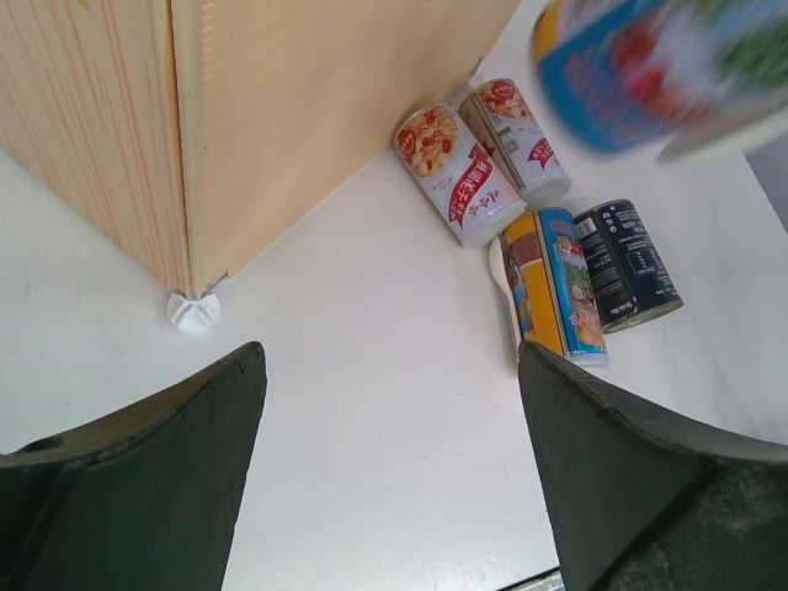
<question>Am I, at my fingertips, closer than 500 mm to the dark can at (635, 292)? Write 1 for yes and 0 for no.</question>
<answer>1</answer>
